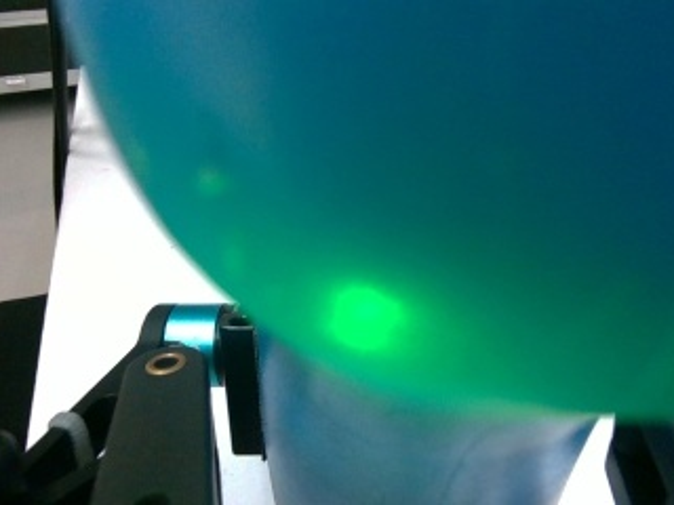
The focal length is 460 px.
Of the spot at pixel column 7, row 66 and the spot at pixel column 70, row 234, which has the smaller depth?
Answer: The spot at pixel column 70, row 234 is closer to the camera.
the depth at the spot at pixel column 28, row 81? Use mm.
Answer: About 1690 millimeters from the camera.
How far apart are the spot at pixel column 7, row 66 and the spot at pixel column 43, row 110 in real space, point to point? Use mm.
Answer: 178 millimeters
Find the distance between the spot at pixel column 135, row 217 and the camera. Use mm.
Answer: Approximately 260 millimeters.
What depth does the camera see the spot at pixel column 180, row 415 at? Use mm.
Answer: About 63 millimeters.
Work out how far the spot at pixel column 658, row 470 is from the camera's viewpoint. Use mm.
Answer: 60 millimeters, roughly.
What distance is the spot at pixel column 43, row 110 from the camera at? Use mm.
Answer: Around 1760 millimeters.
